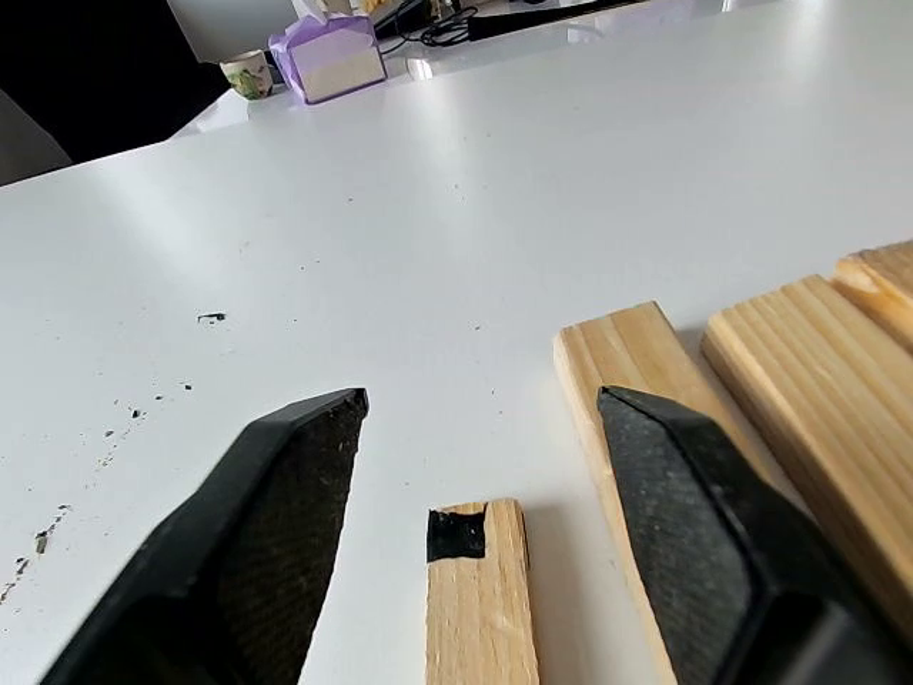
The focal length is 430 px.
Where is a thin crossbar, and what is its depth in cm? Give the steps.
Location: (478, 591)
Opposite edges: (427, 592), (528, 592)
Size in pixels = 528 - 427 = 101 px
Physical size ~ 2.6 cm
Distance = focal length * physical size / size in pixels = 430 * 2.6 / 101 = 11.1 cm
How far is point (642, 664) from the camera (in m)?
0.099
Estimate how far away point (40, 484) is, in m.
0.168
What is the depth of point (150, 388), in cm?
19.8
